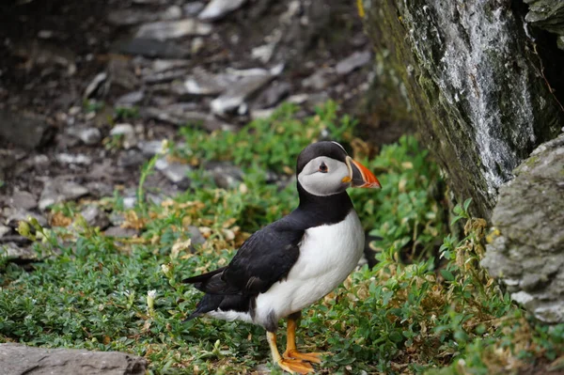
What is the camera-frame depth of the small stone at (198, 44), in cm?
2028.1
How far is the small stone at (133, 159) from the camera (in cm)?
1611.7
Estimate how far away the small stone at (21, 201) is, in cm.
1382.8
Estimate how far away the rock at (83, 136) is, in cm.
1690.6
